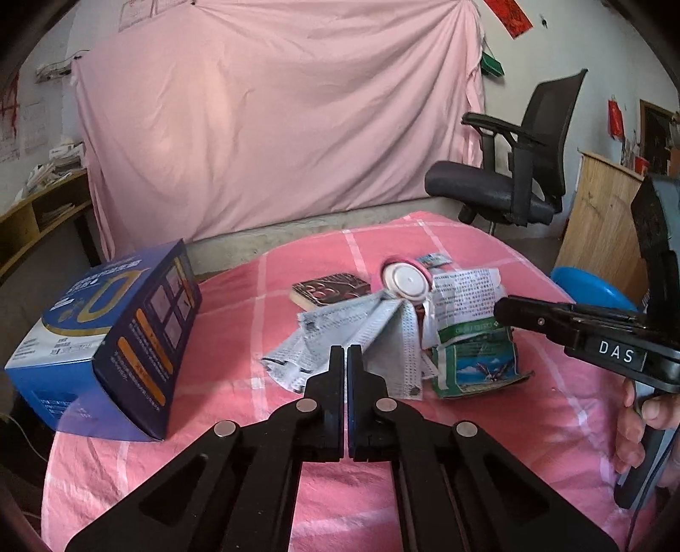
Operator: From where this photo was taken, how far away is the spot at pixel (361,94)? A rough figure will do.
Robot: Approx. 86 cm.
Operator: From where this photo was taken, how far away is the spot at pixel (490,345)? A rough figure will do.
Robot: Approx. 15 cm.
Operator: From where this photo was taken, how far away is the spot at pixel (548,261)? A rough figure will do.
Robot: Approx. 122 cm.
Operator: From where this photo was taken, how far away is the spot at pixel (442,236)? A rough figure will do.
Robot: Approx. 31 cm.
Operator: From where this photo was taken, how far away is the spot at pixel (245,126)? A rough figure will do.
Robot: Approx. 84 cm.
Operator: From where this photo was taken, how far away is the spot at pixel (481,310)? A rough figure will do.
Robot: Approx. 16 cm.
